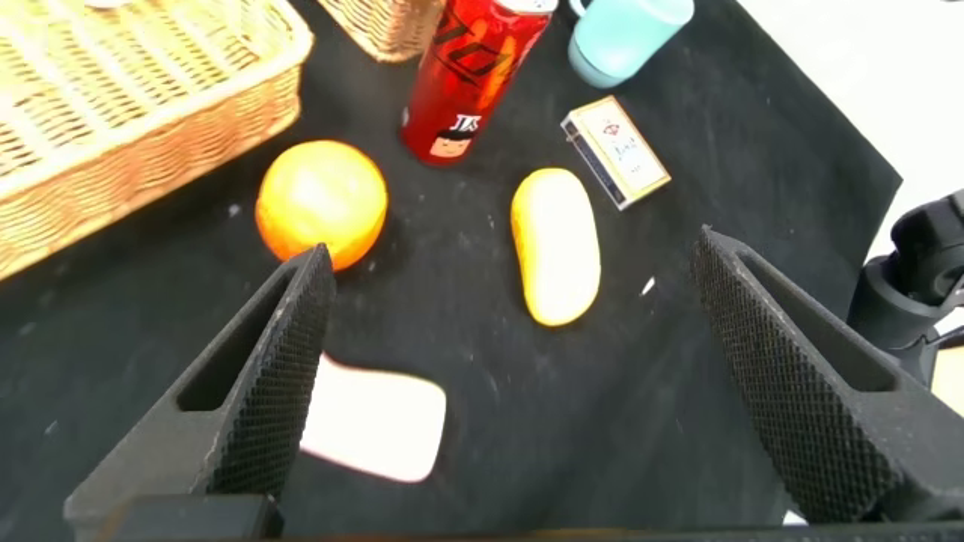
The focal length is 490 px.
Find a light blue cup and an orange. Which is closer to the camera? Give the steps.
Light blue cup: at (624, 27), depth ≈ 41.8 cm
Orange: at (323, 197), depth ≈ 25.5 cm
Depths: 25.5 < 41.8
Answer: orange
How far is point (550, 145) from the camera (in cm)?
43.0
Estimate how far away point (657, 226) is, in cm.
44.5
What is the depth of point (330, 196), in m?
0.257
